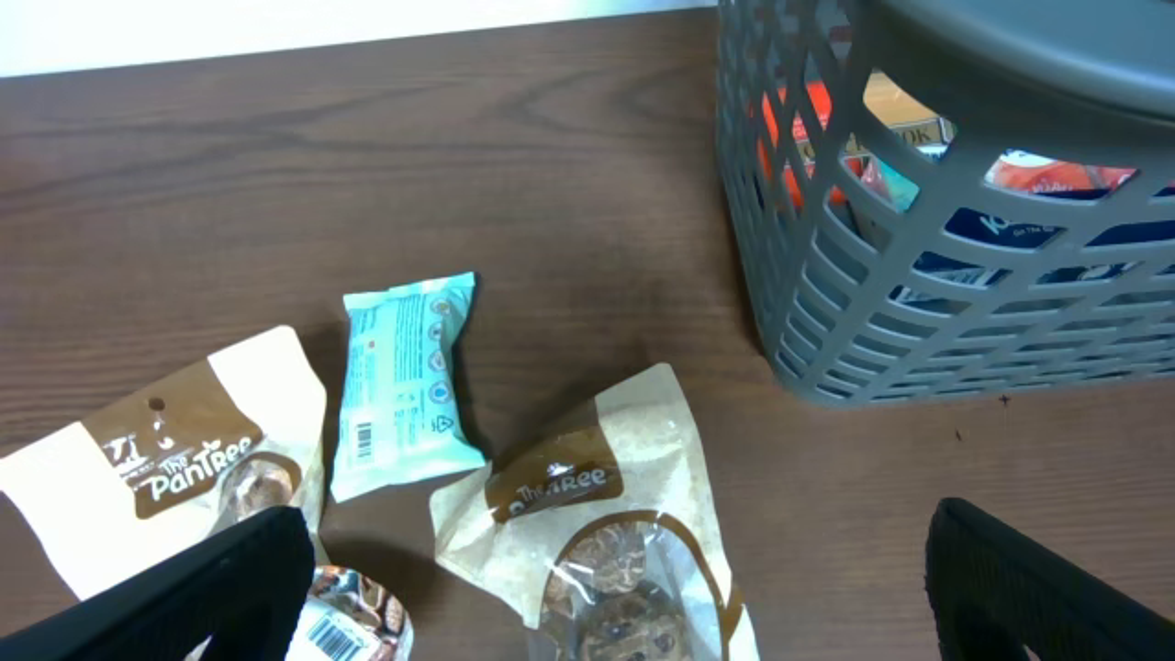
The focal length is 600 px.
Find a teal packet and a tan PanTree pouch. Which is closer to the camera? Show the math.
Teal packet: at (406, 447), depth ≈ 32.2 cm
Tan PanTree pouch: at (577, 526), depth ≈ 28.3 cm
Compare the depths: 28.3 < 32.2
Answer: tan PanTree pouch
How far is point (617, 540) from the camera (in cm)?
28.3
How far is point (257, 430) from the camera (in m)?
0.322
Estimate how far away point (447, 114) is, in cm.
47.3
